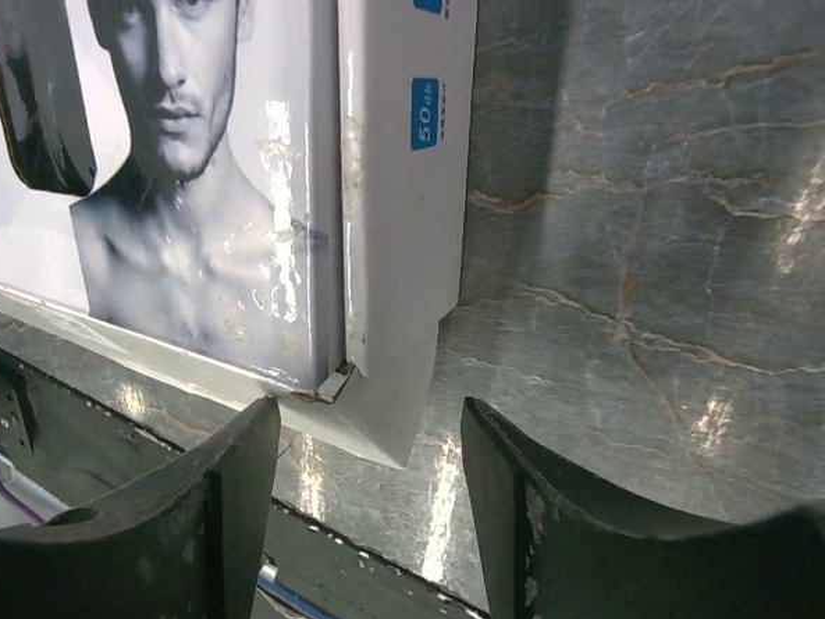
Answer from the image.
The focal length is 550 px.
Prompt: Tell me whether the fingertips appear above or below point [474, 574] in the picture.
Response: above

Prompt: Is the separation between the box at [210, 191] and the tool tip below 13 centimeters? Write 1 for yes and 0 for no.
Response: 1

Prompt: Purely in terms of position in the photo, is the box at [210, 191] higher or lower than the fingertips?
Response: higher

